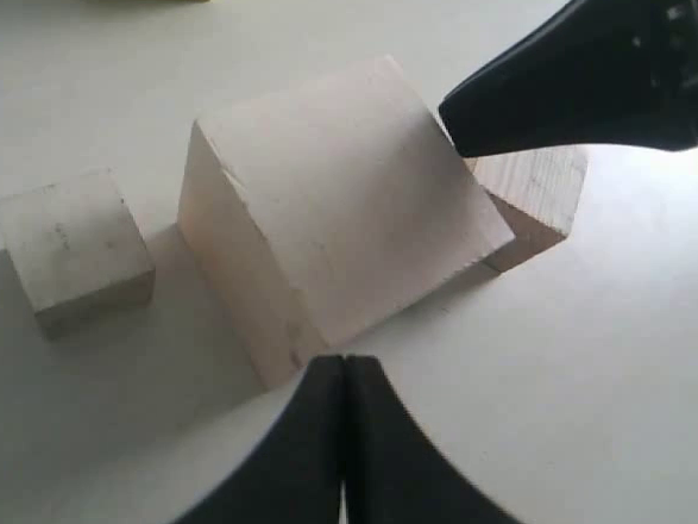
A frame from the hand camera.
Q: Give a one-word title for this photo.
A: Blocks
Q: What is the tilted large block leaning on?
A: A smaller block on the right
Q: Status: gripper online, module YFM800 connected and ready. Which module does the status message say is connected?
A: The connected module is YFM800.
Q: I want the one farther from the camera, the large pale wood cube @ x=328, y=206 or the medium pale wood cube @ x=536, y=199. Answer in a sentence.
A: Comparing the large pale wood cube @ x=328, y=206 with the medium pale wood cube @ x=536, y=199, the object at greater depth is the medium pale wood cube.
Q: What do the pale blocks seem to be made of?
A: They seem to be made of wood.
Q: What's the 3D distance the small pale wood cube @ x=71, y=250 to the large pale wood cube @ x=328, y=206, in centimeters? Answer in a sentence.
A: Measured point to point, the small pale wood cube @ x=71, y=250 and the large pale wood cube @ x=328, y=206 are 8.4 cm apart.
